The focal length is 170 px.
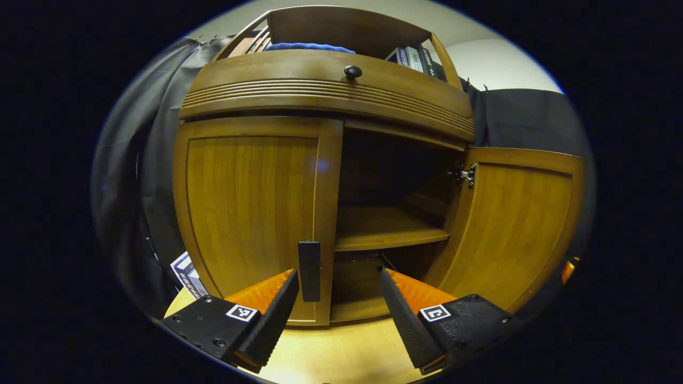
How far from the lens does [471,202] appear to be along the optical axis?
256mm

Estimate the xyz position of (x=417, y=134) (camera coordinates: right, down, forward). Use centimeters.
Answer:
(12.3, -11.0, 24.5)

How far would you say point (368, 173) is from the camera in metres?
0.555

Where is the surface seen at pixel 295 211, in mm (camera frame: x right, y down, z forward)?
(-68, 31, 242)

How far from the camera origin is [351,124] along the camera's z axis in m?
0.223

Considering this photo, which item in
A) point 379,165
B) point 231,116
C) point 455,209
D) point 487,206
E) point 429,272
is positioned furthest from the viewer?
point 379,165

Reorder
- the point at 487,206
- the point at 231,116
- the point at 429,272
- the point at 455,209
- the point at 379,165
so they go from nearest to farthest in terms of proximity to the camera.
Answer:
the point at 231,116 < the point at 487,206 < the point at 455,209 < the point at 429,272 < the point at 379,165

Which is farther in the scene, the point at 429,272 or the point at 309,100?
the point at 429,272

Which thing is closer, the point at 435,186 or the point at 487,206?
the point at 487,206

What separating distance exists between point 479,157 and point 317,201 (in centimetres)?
30.8

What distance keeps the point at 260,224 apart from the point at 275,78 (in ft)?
0.820

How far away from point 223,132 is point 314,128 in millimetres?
132

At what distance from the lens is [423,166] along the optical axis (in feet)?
1.413

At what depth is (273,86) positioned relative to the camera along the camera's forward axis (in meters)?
0.181

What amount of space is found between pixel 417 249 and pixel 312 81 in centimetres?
52.2

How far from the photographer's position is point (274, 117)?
19.3cm

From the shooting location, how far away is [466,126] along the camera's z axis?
9.79 inches

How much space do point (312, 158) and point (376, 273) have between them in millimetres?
538

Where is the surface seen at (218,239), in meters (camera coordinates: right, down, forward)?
(-0.207, 0.088, 0.223)

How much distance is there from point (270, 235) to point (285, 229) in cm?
2.8

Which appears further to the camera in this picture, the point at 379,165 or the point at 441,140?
the point at 379,165

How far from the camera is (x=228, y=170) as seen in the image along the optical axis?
0.202 m

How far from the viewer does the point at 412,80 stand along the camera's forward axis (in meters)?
0.216
